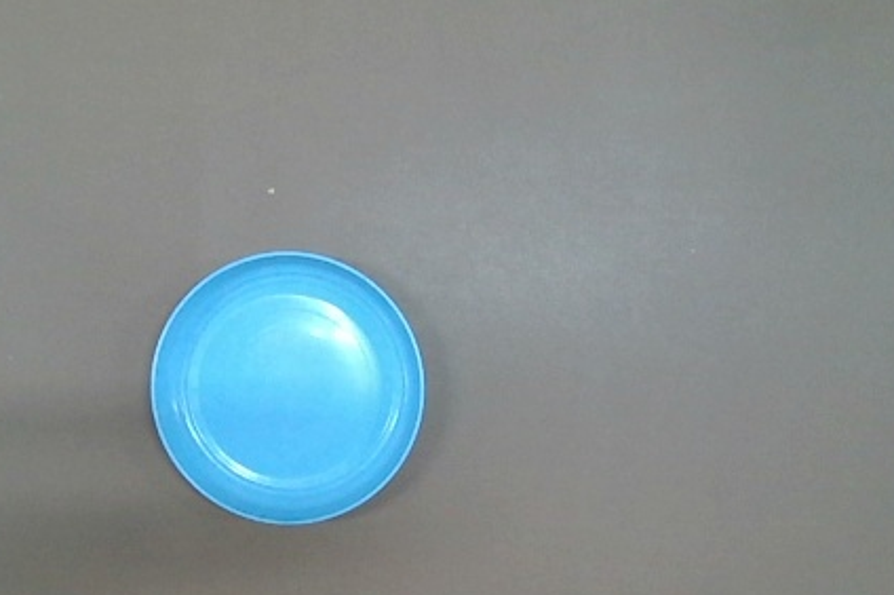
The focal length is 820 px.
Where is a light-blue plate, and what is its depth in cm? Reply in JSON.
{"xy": [285, 361], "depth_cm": 59.9}
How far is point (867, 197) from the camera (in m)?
0.597
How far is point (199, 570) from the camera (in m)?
0.621
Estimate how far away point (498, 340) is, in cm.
60.6
